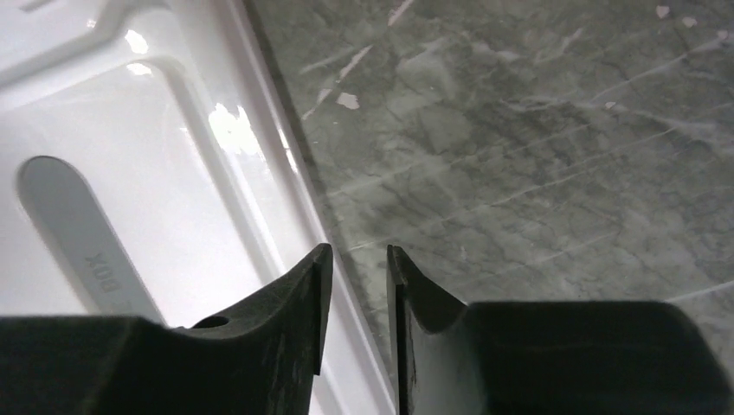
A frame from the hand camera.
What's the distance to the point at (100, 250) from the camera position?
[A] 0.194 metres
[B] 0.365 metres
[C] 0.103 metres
[A] 0.194 metres
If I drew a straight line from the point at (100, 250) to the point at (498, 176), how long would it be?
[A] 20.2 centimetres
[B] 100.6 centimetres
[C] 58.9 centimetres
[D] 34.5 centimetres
[A] 20.2 centimetres
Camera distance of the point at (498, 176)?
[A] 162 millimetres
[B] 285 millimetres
[A] 162 millimetres
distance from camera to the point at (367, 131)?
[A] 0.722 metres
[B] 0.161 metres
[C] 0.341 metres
[B] 0.161 metres
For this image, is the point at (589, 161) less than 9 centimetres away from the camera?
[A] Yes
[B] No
[B] No
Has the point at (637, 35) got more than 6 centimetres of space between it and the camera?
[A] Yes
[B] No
[A] Yes
